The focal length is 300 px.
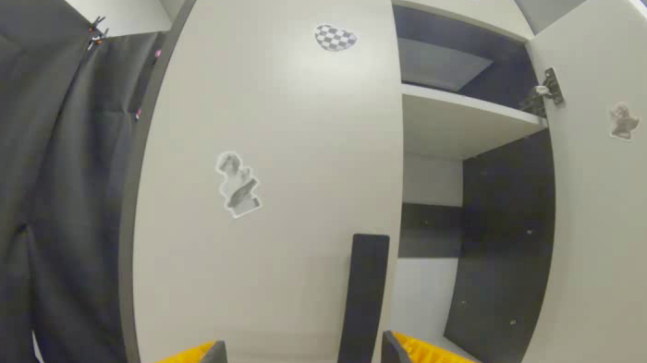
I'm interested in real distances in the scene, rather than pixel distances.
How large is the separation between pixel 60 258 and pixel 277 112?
3.234ft

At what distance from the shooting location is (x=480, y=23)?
36.5 cm

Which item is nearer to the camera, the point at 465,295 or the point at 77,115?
the point at 465,295

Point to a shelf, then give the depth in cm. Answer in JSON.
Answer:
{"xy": [464, 121], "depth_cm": 39.4}

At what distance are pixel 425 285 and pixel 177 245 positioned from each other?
523 millimetres

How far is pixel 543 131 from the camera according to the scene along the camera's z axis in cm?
36.6

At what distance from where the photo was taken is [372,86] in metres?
0.320

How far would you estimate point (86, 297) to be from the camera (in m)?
0.670

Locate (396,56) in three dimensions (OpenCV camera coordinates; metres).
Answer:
(0.093, -0.177, 0.333)

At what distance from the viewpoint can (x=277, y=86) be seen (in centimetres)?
31.1

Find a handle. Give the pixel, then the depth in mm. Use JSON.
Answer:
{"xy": [362, 303], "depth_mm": 235}

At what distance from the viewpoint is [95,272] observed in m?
0.706

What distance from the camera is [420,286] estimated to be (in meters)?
0.581

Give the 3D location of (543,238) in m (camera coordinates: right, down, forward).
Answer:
(0.336, 0.092, 0.348)

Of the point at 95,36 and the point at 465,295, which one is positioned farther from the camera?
the point at 95,36

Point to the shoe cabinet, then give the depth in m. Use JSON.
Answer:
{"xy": [302, 227], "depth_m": 0.282}

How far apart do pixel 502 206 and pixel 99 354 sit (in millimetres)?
1278

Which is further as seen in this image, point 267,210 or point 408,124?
point 408,124

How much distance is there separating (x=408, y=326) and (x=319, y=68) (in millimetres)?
599

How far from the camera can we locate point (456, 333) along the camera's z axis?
20.76 inches
